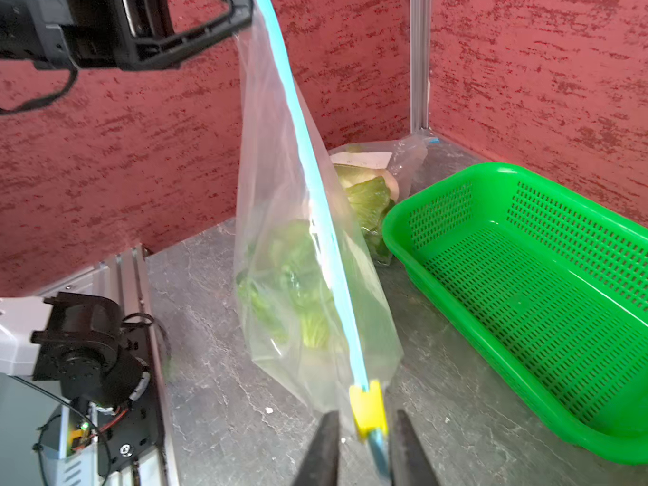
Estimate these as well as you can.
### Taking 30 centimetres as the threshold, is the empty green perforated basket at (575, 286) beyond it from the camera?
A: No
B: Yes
B

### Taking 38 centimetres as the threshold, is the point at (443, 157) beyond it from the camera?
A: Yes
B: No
A

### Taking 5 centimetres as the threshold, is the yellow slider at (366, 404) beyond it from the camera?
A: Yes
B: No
A

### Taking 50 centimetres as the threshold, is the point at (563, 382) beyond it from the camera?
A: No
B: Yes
A

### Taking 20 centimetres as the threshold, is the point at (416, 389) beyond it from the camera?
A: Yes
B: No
A

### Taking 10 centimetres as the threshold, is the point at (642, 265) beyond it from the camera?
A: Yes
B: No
A

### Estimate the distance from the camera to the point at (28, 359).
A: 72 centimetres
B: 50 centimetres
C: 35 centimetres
C

